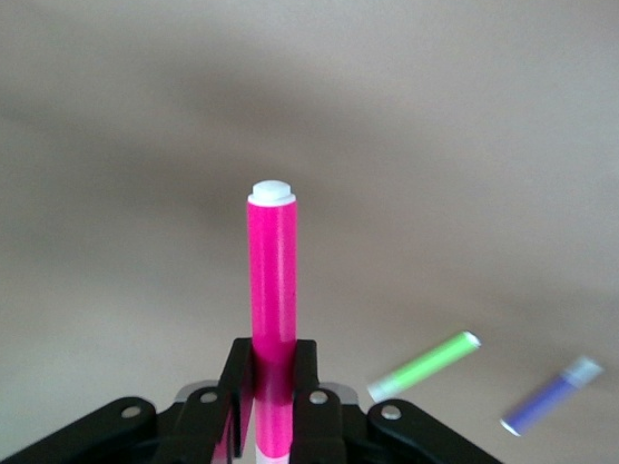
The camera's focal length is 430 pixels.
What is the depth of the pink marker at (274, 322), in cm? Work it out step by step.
Physical size ≈ 1.5 cm
Opposite edges: (252, 322), (296, 322)
Size in pixels = 296 - 252 = 44 px
Depth = focal length · physical size / size in pixels = 430 · 1.5 / 44 = 14.7 cm
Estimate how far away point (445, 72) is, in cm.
32.6
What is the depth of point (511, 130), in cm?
35.0
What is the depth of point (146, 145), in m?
0.34
